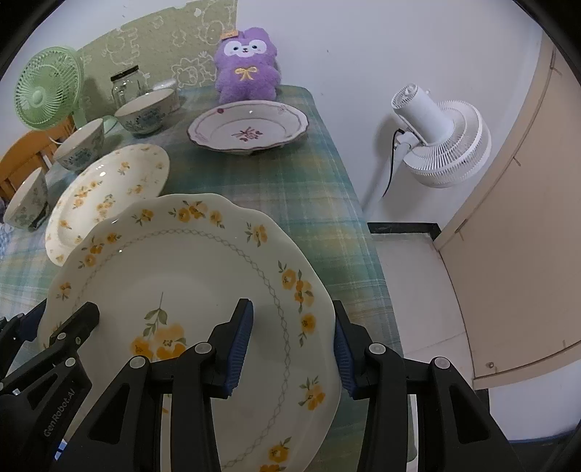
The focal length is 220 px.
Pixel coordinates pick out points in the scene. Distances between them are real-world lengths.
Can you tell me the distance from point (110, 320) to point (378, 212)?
1078mm

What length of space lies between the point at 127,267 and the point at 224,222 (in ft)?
0.315

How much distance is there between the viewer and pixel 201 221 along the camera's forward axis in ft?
0.509

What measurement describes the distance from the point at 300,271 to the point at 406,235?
4.086 ft

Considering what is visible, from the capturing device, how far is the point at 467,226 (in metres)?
0.862

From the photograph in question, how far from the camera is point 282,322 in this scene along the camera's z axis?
4.94 inches

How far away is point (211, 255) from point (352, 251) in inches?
5.06

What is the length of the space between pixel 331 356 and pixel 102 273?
0.606 feet

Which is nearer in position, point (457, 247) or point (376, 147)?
point (376, 147)

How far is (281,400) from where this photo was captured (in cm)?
10.8

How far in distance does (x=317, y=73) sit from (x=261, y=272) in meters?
0.583

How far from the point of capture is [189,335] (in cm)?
13.8

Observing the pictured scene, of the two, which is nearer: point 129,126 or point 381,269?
point 381,269

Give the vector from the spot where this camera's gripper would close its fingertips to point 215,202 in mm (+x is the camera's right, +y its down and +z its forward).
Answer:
(-53, -69, 20)

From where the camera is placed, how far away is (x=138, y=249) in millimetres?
155

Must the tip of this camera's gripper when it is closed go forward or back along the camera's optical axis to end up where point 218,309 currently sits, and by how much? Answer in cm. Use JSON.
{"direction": "forward", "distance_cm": 2.0}

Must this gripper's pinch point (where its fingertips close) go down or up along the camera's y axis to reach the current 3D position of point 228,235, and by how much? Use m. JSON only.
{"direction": "up", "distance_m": 0.046}

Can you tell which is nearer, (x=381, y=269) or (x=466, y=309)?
(x=381, y=269)

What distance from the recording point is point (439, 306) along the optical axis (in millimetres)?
945

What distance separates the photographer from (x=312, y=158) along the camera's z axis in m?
0.287

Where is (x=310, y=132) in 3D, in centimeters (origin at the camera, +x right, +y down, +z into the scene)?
(3.6, -19.0, 33.0)

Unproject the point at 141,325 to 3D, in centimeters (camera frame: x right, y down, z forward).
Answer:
(-11.3, 5.9, 13.8)

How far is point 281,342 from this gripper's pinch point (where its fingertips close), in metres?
0.020

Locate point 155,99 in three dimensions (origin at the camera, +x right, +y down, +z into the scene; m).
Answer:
(-0.271, -0.304, 0.319)

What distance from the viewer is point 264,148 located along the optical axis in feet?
0.804

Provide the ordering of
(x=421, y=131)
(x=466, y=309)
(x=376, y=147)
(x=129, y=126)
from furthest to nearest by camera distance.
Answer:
(x=466, y=309), (x=376, y=147), (x=421, y=131), (x=129, y=126)

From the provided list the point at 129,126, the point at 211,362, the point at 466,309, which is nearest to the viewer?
the point at 211,362
